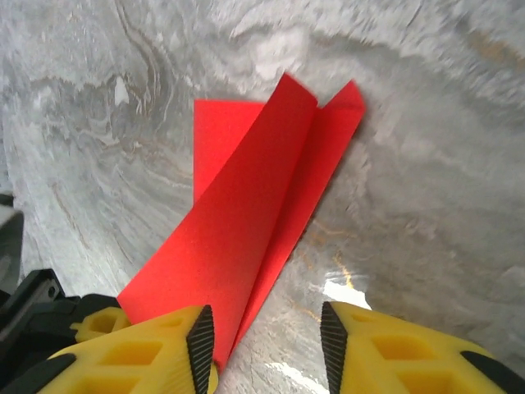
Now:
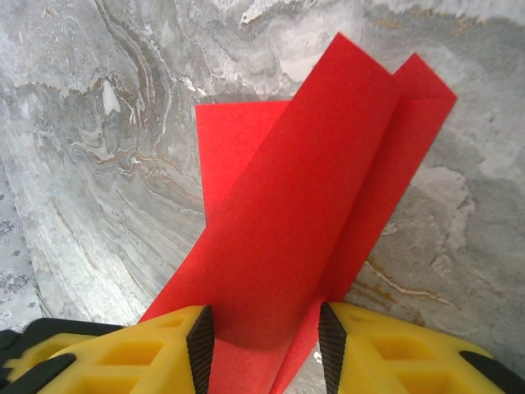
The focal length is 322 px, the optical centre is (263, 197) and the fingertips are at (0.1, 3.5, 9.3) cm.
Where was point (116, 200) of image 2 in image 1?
[116, 181]
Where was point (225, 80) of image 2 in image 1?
[216, 78]
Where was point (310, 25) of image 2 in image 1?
[276, 41]
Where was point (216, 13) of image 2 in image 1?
[213, 28]
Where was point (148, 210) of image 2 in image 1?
[144, 187]
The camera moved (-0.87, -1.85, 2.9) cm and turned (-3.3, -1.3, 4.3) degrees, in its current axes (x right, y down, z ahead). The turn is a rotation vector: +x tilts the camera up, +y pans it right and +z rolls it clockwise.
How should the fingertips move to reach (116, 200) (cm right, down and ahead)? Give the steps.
Match in image 1: (116, 181)
Lens distortion: small
With the camera's turn undone = (116, 181) rotated by (3.3, 1.3, -4.3) degrees = (123, 173)
Disparity in y = 173 − 200 = -27 px
Pixels from centre = 173 − 197 = -24 px
Depth = (focal length × move down − pixels from centre × move ahead) / disparity = (322 × (-1.85) − (-24) × 2.9) / (-27) = (-595.7 − (-69.6)) / (-27) = -526.1 / (-27) = 19.5 cm
Right of the camera = (x − centre x) × depth / focal length = (116 − 263) × 19.5 / 322 = -8.9 cm
Down from the camera = (y − centre y) × depth / focal length = (200 − 197) × 19.5 / 322 = 0.2 cm
From the fingertips = (right, down, depth) − fingertips = (-8.9, 0.2, 19.5) − (0.1, 3.5, 9.3) = (-9.0, -3.3, 10.2) cm
Between the fingers? no
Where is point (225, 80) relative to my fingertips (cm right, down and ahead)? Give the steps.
Match in image 1: (216, 78)
Lens distortion: small
With the camera's turn undone = (216, 78) rotated by (3.3, 1.3, -4.3) degrees = (213, 61)
Disparity in y = 61 − 80 = -19 px
Pixels from centre = 61 − 197 = -136 px
Depth = (focal length × move down − pixels from centre × move ahead) / disparity = (322 × (-1.85) − (-136) × 2.9) / (-19) = (-595.7 − (-394.4)) / (-19) = -201.3 / (-19) = 10.6 cm
Right of the camera = (x − centre x) × depth / focal length = (225 − 263) × 10.6 / 322 = -1.3 cm
Down from the camera = (y − centre y) × depth / focal length = (80 − 197) × 10.6 / 322 = -3.9 cm
From the fingertips = (right, down, depth) − fingertips = (-1.3, -3.9, 10.6) − (0.1, 3.5, 9.3) = (-1.4, -7.4, 1.3) cm
Between the fingers? no
